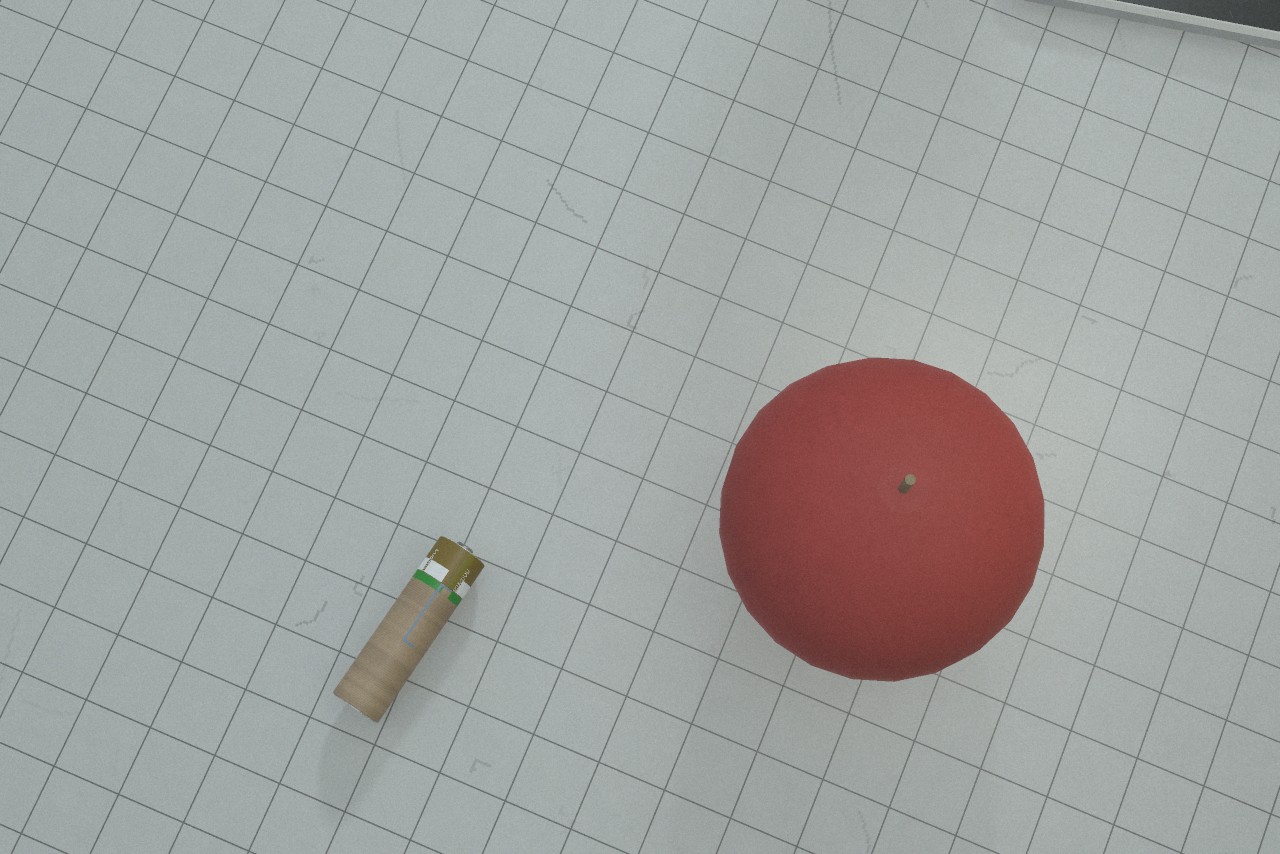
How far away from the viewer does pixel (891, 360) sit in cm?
Around 47.3 centimeters

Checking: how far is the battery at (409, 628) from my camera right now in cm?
Around 49.5 centimeters

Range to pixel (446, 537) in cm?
Around 50.4 centimeters

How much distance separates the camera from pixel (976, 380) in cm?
Around 52.9 centimeters

